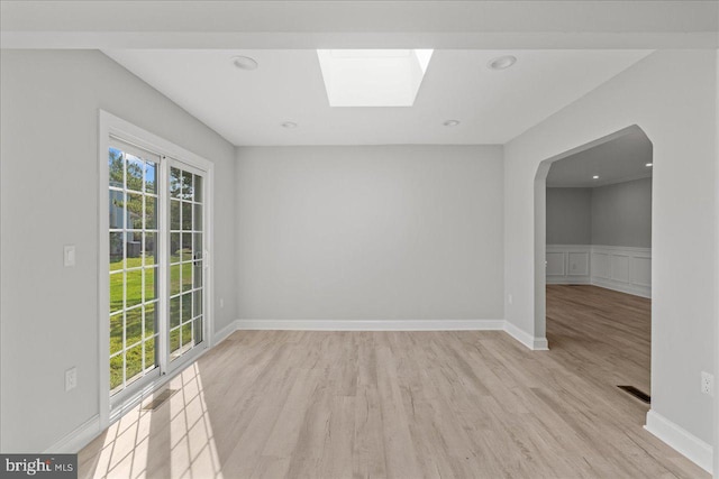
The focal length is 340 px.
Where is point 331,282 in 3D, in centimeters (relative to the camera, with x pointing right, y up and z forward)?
(-38, -60, 481)

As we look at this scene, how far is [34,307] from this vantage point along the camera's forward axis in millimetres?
1840

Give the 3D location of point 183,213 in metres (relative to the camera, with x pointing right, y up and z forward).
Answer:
(-1.82, 0.27, 3.55)

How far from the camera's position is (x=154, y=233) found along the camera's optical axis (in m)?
3.08

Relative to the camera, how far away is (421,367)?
11.2 feet

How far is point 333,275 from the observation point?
4809mm

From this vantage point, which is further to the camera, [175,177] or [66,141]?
[175,177]

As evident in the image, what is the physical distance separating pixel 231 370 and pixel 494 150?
13.9 ft

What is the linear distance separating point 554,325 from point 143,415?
5.01m

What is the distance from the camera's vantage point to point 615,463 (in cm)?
198

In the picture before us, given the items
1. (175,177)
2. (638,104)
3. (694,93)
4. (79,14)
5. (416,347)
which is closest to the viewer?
(79,14)

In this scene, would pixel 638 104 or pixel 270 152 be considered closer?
pixel 638 104

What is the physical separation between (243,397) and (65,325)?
4.39 feet

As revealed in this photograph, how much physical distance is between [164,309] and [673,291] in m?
3.92

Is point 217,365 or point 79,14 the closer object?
point 79,14

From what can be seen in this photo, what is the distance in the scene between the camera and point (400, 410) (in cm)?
257

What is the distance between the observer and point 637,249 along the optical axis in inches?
299

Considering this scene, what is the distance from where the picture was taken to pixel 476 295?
477cm

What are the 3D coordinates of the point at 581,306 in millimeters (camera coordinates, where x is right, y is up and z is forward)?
(4028, -1224, 6246)

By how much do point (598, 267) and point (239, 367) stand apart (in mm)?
9084

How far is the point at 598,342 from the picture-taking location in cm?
417

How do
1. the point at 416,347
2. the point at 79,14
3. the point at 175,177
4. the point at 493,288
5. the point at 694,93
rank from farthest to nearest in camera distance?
the point at 493,288
the point at 416,347
the point at 175,177
the point at 694,93
the point at 79,14

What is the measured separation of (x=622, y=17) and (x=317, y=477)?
103 inches
